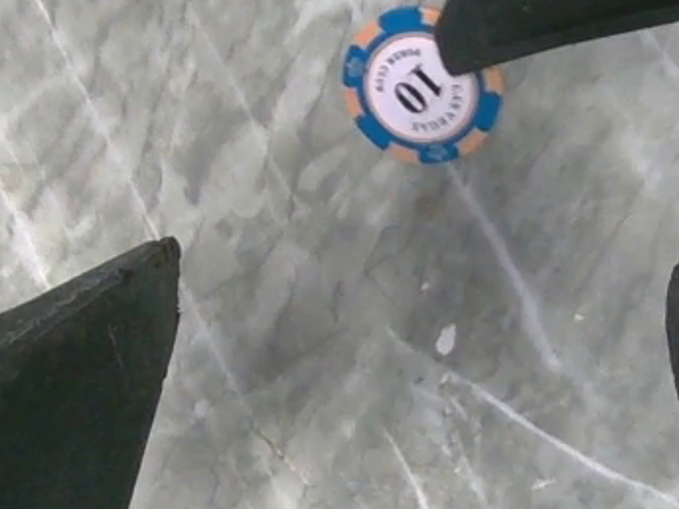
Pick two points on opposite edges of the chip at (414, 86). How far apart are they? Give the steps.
Real size ≈ 4.0 cm
Edges: (361, 31), (475, 149)
Size in pixels = √((475 − 361)² + (149 − 31)²) = 164 px
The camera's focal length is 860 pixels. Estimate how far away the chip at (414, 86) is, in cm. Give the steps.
Depth = focal length × real size / size in pixels = 860 × 4.0 / 164 = 21.0 cm
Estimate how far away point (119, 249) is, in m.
0.22
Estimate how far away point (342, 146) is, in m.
0.23
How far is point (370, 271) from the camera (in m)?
0.23
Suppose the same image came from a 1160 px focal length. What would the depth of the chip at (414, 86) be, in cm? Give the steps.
Depth = focal length × real size / size in pixels = 1160 × 4.0 / 164 = 28.3 cm
